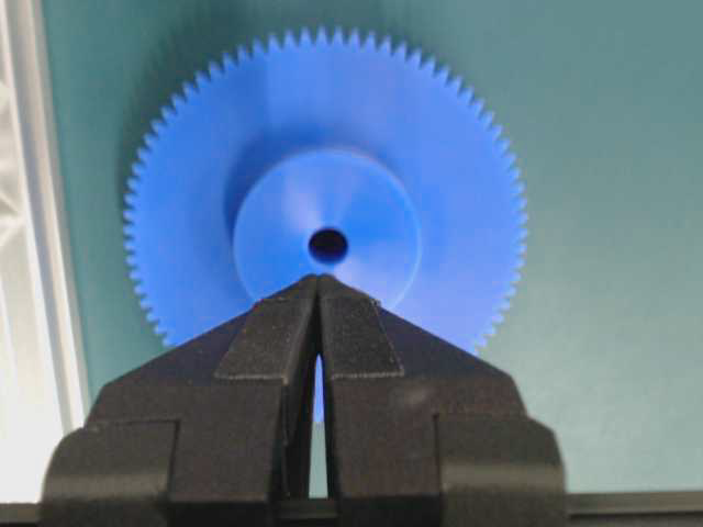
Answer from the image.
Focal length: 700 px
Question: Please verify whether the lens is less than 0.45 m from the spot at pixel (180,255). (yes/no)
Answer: yes

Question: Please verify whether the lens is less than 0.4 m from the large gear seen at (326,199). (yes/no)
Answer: yes

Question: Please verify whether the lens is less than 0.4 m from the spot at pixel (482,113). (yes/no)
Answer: yes

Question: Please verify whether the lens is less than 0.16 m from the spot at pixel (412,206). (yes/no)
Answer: no

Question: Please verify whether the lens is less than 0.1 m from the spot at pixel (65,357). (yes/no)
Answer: no

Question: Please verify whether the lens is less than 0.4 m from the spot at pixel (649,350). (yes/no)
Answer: yes

